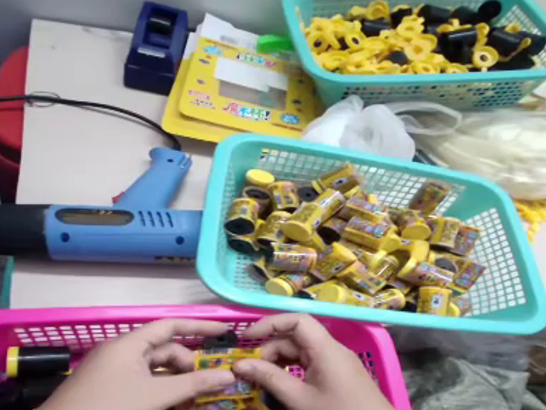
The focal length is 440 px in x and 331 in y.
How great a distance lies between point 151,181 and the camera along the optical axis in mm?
485

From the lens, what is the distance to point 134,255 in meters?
0.408

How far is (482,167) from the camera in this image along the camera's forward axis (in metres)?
0.640

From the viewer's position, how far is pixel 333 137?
21.91 inches

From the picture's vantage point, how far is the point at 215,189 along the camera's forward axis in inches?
17.08

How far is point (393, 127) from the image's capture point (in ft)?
1.906

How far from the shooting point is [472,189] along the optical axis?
0.552m

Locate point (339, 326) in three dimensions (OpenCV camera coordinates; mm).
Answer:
(59, 140, 368)

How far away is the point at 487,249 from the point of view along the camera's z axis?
0.519 meters

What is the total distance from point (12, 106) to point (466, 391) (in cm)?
77.7

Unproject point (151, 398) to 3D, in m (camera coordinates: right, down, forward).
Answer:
(-0.070, 0.146, 0.228)

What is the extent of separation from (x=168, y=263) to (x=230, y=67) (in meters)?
0.389

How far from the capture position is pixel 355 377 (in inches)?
9.49

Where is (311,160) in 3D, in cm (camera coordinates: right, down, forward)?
(4.5, -6.2, 52.8)
